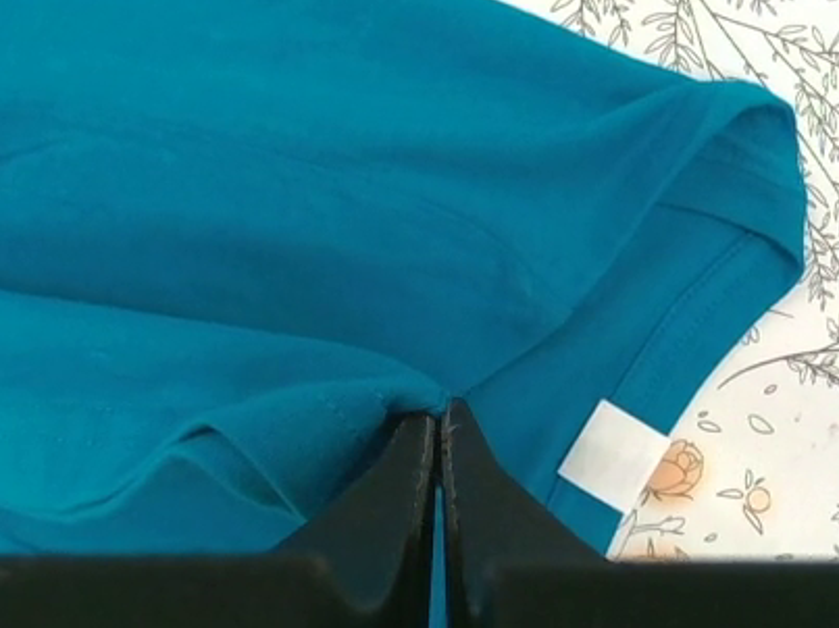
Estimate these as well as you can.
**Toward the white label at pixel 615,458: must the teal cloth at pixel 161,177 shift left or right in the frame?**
right

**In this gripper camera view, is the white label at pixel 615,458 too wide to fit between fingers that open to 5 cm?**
Nope

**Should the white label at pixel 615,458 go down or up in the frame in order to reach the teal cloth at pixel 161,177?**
up

